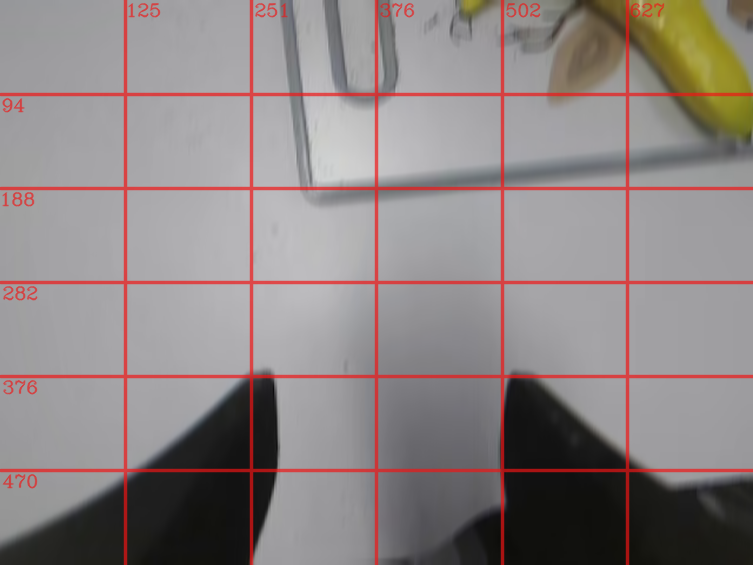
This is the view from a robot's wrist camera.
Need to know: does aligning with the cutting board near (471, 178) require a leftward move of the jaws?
No
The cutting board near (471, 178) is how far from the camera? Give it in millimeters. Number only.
354
